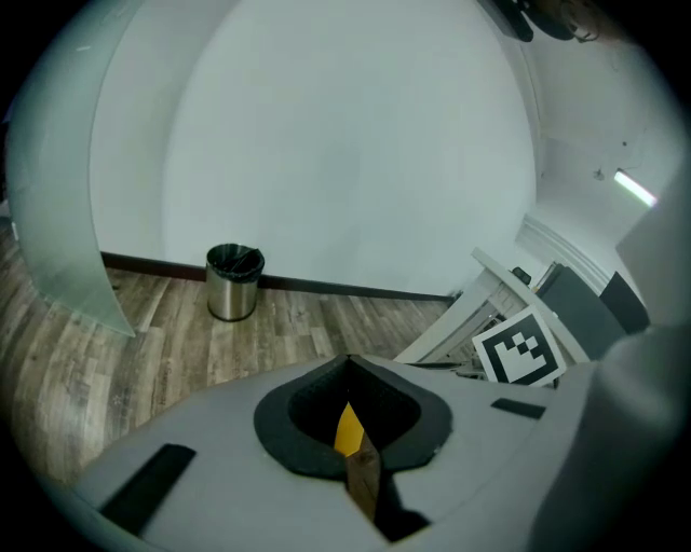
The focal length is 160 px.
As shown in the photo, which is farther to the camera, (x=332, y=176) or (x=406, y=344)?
(x=406, y=344)

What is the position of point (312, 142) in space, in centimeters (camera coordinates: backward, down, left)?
(-59.5, -57.9, 14.8)

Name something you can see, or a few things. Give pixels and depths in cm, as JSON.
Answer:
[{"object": "black liner", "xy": [234, 279], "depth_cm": 55.8}]

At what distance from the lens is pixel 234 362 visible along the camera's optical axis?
54.3 cm

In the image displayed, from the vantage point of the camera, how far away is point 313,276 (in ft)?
3.486

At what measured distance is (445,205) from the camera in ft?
3.639

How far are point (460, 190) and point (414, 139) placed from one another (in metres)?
0.645

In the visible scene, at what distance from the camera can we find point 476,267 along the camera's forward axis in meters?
2.111

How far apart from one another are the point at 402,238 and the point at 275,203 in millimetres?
876

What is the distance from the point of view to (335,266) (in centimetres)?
108.2

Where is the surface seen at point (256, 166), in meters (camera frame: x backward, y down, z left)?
(-0.568, -0.460, 0.383)

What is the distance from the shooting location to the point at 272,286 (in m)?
0.958

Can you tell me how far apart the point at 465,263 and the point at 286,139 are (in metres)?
2.272

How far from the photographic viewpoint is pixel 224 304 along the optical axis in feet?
2.009

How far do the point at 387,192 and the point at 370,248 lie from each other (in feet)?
1.252

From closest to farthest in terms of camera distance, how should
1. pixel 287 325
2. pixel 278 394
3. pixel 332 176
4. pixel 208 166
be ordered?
pixel 278 394
pixel 208 166
pixel 332 176
pixel 287 325

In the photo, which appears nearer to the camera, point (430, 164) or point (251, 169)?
point (251, 169)

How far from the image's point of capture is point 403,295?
64.95 inches
